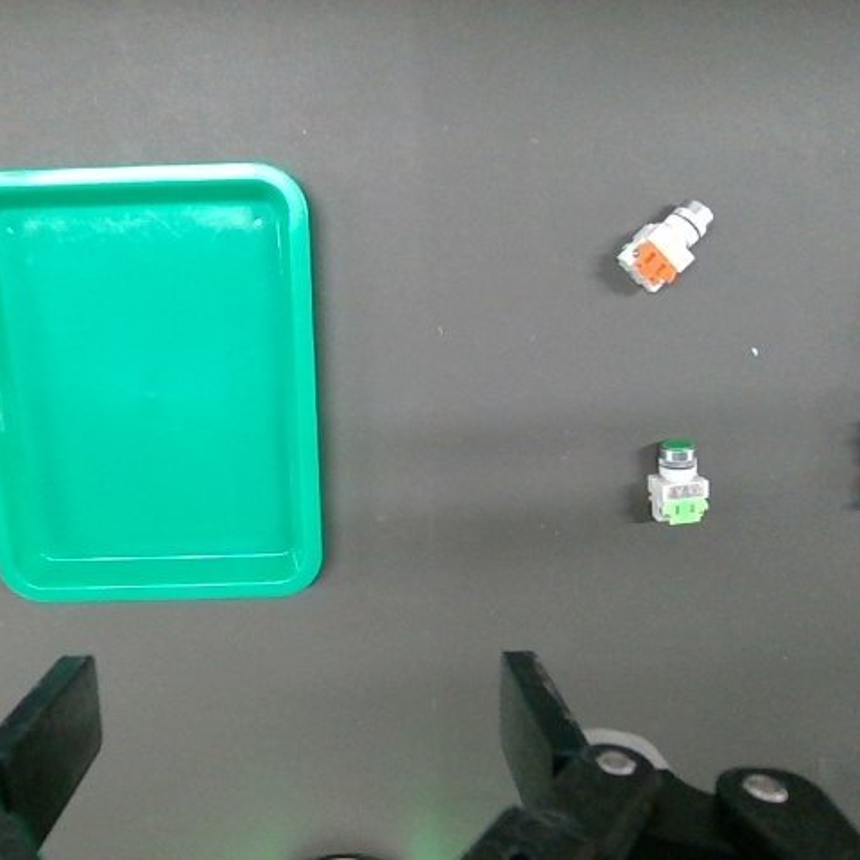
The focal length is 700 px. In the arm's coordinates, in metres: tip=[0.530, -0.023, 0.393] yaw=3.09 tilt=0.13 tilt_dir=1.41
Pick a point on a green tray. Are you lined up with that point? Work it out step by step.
Green tray: pixel (126, 377)
Going straight down, the gripper lands at: (339, 406)
Error right in the picture ≈ -0.167 m
Error up in the picture ≈ 0.027 m
Picture right, in the arm's axes = (cos(yaw), sin(yaw)) = (cos(3.09), sin(3.09)) = (-0.999, 0.052)
Picture up, in the arm's axes = (-sin(yaw), cos(yaw)) = (-0.052, -0.999)
Move = error right · picture right + error up · picture up = -0.167 · (-0.999, 0.052) + 0.027 · (-0.052, -0.999) = (0.165, -0.036) m
Goal = tip + move = (0.530, -0.023) + (0.165, -0.036) = (0.695, -0.059) m
Distance to move = √(0.165² + (-0.036)²) = 0.169 m
Lined up (within 0.02 m)? 0.169 ≥ 0.02, so no
